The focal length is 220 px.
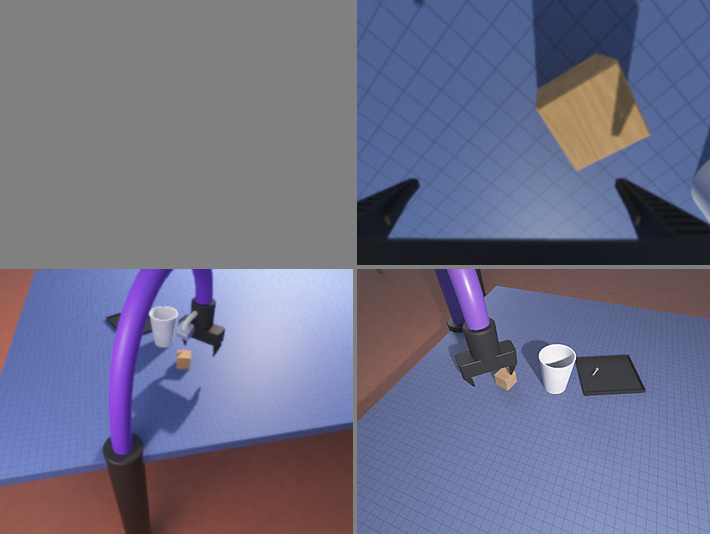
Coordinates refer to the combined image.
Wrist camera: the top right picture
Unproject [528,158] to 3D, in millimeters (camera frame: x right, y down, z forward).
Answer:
(-4, 19, 160)

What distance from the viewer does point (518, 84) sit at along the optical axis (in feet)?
0.455

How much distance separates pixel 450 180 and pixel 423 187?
24 millimetres

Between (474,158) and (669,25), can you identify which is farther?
(474,158)

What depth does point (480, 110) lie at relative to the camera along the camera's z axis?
0.146 meters

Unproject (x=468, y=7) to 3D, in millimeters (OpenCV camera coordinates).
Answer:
(-36, -70, 122)

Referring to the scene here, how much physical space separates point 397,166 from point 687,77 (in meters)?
0.212

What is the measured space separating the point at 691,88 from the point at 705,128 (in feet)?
0.106

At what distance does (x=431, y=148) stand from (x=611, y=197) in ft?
0.471

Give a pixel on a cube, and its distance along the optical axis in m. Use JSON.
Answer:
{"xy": [591, 111], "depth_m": 0.102}

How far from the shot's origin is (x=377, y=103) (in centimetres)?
14.6

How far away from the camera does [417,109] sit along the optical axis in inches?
5.80

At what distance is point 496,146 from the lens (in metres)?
0.157

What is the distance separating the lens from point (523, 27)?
125 millimetres

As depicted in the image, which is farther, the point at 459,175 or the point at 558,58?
the point at 459,175

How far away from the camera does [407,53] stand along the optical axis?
13.3 centimetres

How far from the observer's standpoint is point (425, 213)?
18.5 centimetres
